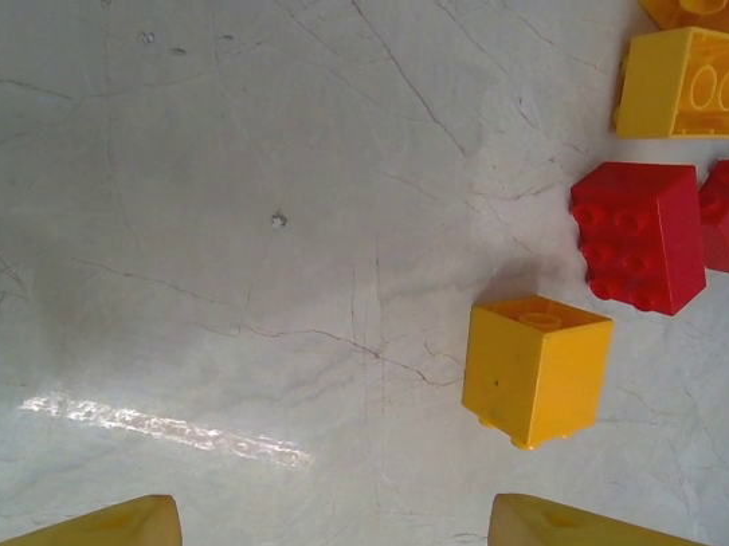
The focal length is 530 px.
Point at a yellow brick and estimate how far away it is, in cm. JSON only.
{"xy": [693, 81], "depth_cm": 16.4}
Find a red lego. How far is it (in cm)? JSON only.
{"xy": [634, 208], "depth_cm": 16.5}
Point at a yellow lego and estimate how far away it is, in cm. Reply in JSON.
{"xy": [539, 349], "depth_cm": 15.5}
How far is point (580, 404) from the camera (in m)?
0.171
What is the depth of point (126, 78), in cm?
11.4
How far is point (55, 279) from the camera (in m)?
0.119
